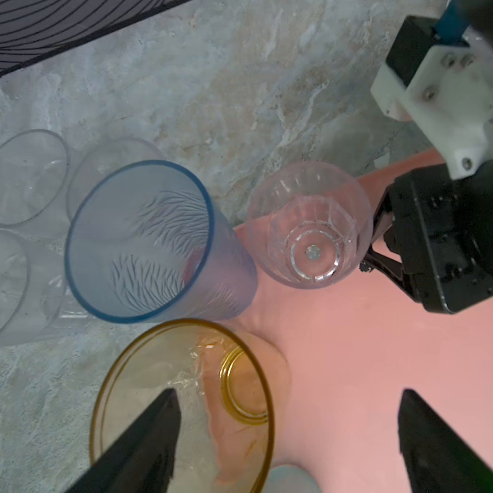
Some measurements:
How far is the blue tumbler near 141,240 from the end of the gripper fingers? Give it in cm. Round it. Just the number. 16
